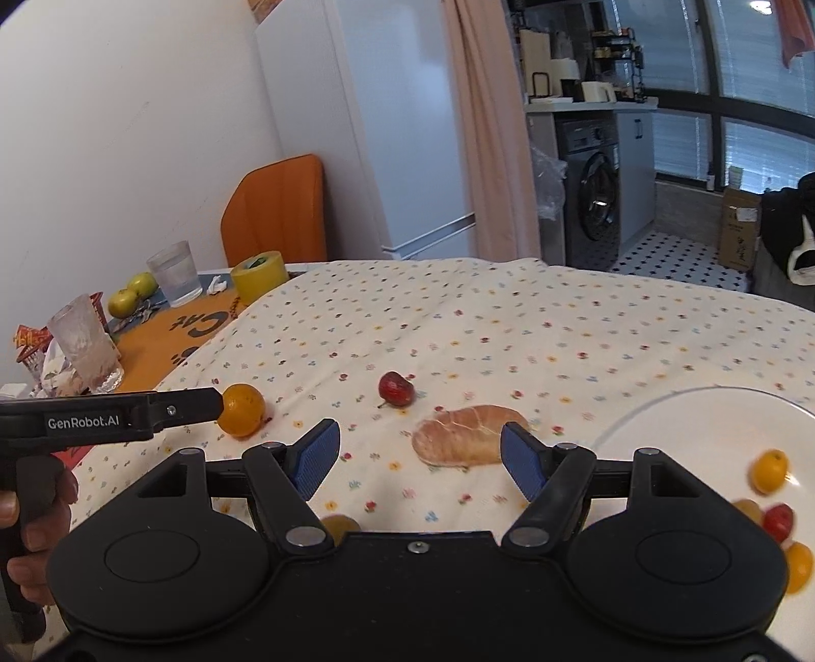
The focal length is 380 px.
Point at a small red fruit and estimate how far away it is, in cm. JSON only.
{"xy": [396, 388], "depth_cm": 26.4}
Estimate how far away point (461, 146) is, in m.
1.016
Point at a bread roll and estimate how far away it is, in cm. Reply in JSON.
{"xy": [469, 436], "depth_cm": 22.0}
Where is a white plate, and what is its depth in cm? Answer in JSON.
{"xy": [662, 403], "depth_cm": 17.5}
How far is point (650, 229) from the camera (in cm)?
217.9
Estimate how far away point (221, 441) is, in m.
0.270
